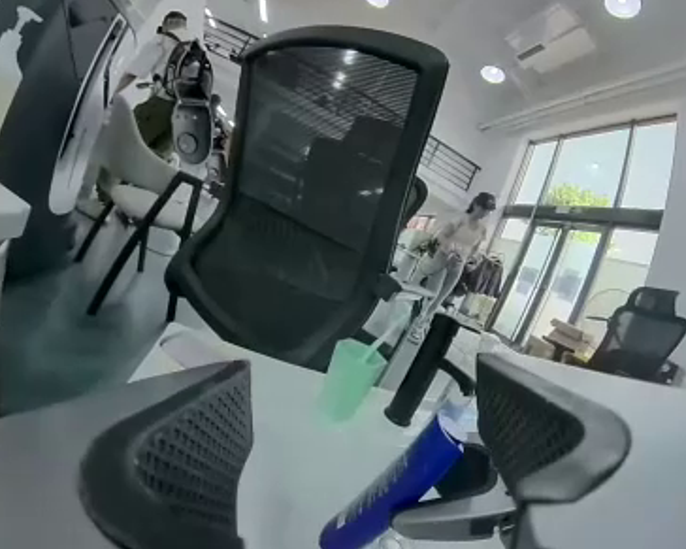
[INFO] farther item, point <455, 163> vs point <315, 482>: Point <455, 163>.
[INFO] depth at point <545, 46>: 3.01 metres.
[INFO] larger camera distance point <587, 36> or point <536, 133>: Point <536, 133>.
